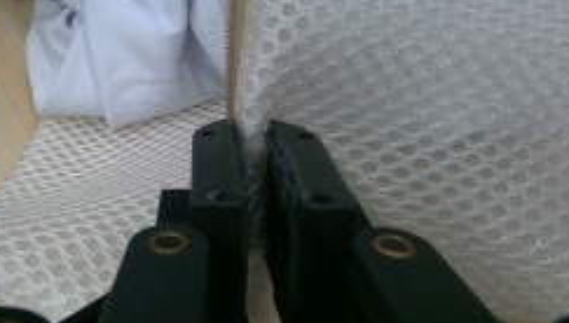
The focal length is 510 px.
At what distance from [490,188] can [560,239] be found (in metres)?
0.017

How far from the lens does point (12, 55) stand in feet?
0.581

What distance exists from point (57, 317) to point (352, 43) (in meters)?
0.075

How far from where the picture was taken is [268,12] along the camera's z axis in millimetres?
98

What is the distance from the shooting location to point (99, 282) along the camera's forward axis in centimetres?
8.8

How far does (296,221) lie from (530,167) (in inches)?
2.72

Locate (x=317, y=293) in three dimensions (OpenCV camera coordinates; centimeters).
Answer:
(0.4, 1.9, 7.6)

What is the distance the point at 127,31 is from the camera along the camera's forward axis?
13.3cm

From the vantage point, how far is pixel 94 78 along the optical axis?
14.1cm

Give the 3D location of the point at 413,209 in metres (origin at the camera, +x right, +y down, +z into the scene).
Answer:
(0.026, 0.010, 0.112)

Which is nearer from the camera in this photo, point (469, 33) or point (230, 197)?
point (230, 197)

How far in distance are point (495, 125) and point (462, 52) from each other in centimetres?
1.7

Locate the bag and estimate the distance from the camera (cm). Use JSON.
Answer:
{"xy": [467, 19], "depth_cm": 12.5}

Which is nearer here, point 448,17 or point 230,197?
point 230,197

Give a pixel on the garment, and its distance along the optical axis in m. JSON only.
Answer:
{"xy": [115, 19], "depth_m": 0.134}

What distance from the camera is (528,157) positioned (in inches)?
4.78

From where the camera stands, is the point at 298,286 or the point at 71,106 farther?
the point at 71,106

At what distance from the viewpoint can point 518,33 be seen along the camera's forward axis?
134 mm

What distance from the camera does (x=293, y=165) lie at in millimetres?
84
